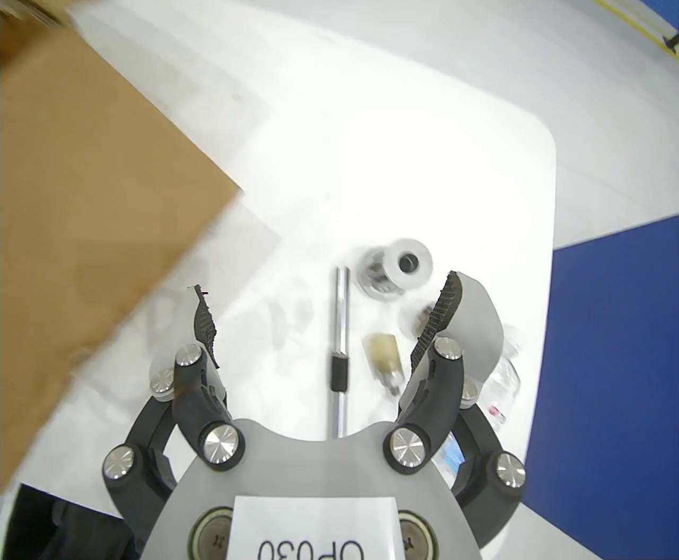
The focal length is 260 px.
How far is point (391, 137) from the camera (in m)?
0.310
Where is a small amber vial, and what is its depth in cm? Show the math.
Position in the image: (382, 353)
Edge pixels: (377, 333), (392, 394)
Size in the image = sqrt((392 - 377)**2 + (394 - 333)**2) = 63 px
True size ~ 6.5 cm
Depth = focal length * true size / size in the image = 260 * 6.5 / 63 = 26.8 cm
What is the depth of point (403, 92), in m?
0.321
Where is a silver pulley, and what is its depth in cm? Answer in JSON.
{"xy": [397, 267], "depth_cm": 22.0}
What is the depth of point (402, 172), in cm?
30.6
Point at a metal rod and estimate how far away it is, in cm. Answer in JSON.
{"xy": [340, 317], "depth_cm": 26.7}
